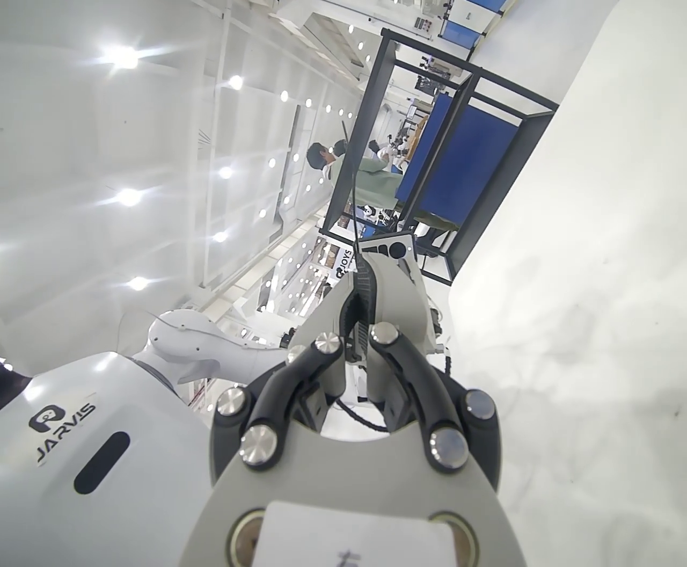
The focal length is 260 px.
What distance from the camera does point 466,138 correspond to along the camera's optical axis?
1.340 metres

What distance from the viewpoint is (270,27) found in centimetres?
385.1

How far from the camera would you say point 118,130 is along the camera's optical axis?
2708 mm

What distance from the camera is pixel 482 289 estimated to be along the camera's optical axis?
1.477ft

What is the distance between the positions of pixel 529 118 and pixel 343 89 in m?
6.045

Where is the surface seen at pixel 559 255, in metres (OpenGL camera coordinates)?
(0.250, 0.018, -0.306)

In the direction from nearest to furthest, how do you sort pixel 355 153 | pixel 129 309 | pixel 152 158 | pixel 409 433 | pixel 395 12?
pixel 409 433, pixel 355 153, pixel 152 158, pixel 129 309, pixel 395 12

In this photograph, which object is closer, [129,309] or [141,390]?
[141,390]

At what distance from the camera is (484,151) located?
1.345m

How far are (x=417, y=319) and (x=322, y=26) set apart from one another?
642.8 centimetres

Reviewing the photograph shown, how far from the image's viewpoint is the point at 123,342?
377.6 cm

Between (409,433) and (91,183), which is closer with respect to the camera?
(409,433)

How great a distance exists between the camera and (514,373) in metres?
0.298

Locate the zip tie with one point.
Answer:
[353,200]

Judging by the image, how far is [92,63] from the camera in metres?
2.228

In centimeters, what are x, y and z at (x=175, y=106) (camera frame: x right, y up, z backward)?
(-227.0, 212.4, -314.5)

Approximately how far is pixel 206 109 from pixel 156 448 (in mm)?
4490

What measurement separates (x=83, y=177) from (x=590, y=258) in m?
4.099
